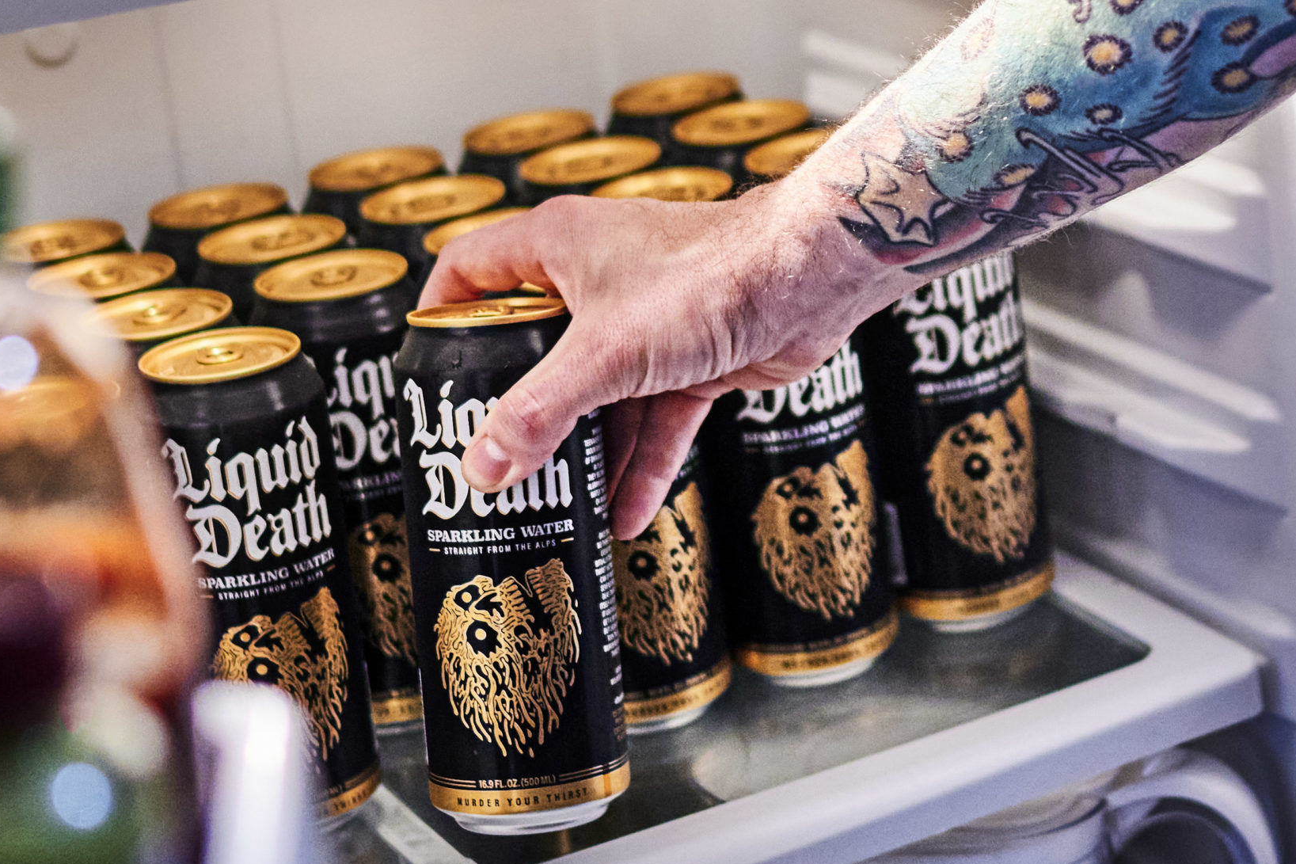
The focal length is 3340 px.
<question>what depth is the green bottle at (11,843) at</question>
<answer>Depth: 577 mm.</answer>
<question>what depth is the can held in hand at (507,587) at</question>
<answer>Depth: 1000 mm.</answer>
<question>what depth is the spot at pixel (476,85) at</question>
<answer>Depth: 1276 mm.</answer>
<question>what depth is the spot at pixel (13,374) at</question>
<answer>Depth: 614 mm.</answer>
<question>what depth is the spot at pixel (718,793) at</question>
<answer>Depth: 1070 mm.</answer>
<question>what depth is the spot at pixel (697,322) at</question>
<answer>Depth: 981 mm.</answer>
